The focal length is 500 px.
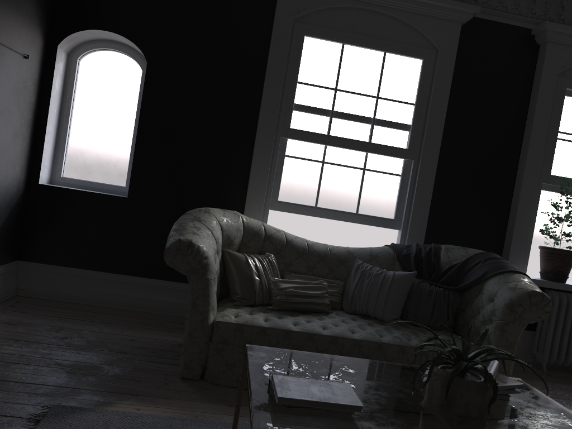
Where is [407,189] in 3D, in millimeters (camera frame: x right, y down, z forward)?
(1235, -353, 5034)

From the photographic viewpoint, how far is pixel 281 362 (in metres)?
2.22

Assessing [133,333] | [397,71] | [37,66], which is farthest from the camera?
[397,71]

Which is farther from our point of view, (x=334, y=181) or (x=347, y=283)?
(x=334, y=181)

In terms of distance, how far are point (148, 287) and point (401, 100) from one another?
3.12 meters

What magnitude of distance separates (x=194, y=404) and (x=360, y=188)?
283cm

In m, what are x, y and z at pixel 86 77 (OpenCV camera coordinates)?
(-2.02, -1.49, 5.02)

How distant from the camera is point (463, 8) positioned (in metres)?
4.81

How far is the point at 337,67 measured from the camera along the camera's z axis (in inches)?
192

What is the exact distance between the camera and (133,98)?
5.08 metres

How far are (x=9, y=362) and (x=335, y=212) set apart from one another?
3.07m

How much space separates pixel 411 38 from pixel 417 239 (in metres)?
2.00

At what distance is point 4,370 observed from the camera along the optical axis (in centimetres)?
300

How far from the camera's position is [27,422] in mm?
2442

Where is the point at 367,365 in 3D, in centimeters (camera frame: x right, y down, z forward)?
(39, 68, 239)

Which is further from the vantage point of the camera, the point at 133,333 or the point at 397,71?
the point at 397,71

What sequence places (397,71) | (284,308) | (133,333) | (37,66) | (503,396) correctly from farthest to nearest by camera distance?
(397,71) > (37,66) > (133,333) > (284,308) > (503,396)

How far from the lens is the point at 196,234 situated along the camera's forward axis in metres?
3.45

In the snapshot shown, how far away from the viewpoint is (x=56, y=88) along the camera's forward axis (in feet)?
15.7

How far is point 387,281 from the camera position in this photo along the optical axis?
4073 millimetres

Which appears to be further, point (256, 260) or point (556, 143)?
point (556, 143)

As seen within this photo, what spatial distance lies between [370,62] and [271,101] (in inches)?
42.1

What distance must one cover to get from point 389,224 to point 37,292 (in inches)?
138
